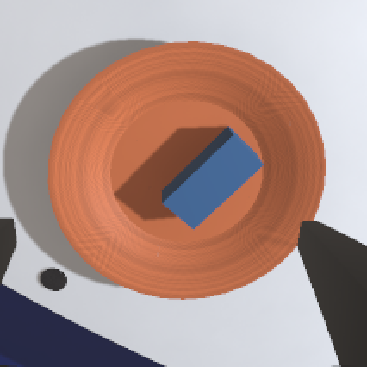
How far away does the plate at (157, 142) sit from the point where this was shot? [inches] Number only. 12.3
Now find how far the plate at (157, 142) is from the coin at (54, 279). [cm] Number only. 14.3
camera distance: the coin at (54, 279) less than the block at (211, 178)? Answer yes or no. no
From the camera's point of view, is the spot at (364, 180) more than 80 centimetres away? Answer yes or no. no
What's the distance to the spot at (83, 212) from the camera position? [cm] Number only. 31.9
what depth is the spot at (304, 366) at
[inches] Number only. 16.4
